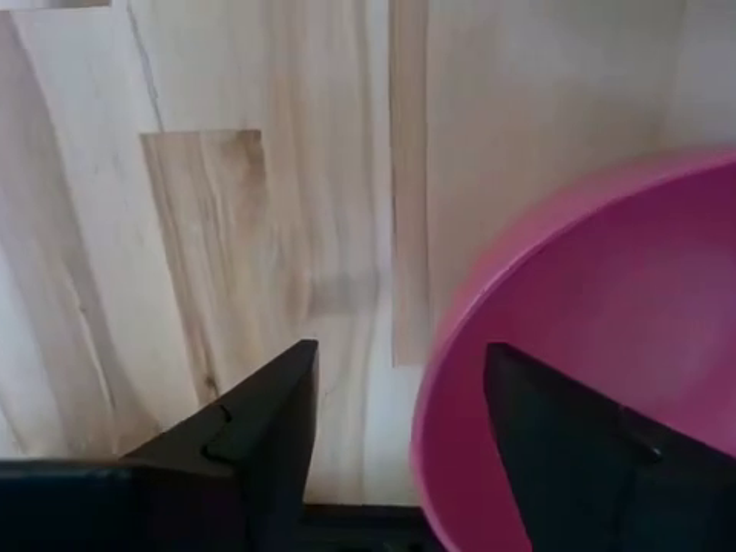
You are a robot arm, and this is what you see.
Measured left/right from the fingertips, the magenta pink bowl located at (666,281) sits 0.091 m to the right.
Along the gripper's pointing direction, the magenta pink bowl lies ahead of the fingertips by 0.060 m.
